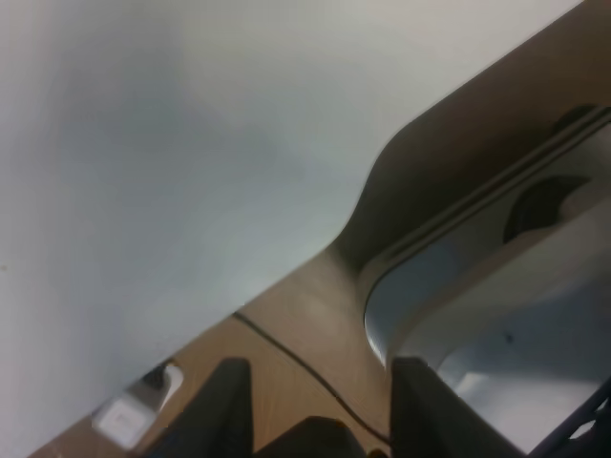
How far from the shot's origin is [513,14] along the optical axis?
257mm

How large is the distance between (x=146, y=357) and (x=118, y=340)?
0.016 metres

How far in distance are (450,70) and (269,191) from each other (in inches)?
3.86

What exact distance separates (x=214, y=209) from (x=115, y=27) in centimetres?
9.0

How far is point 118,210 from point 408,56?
0.491ft

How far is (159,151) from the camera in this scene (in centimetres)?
26.7

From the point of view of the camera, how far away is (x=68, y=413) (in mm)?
290

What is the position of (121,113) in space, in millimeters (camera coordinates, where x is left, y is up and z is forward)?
(82, 51, 264)

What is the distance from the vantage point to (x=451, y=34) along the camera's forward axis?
10.18 inches

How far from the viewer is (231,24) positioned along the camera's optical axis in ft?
0.843

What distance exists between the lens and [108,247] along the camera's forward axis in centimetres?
27.5

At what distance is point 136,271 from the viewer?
277mm

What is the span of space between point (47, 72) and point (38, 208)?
6.2 cm

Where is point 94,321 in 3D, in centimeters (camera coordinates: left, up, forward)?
(10.1, -4.6, 28.2)

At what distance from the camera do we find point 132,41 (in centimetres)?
25.8

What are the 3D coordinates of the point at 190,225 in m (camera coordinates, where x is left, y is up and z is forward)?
(0.054, 0.000, 0.274)

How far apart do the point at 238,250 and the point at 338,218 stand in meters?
0.050

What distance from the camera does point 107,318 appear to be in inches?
11.08
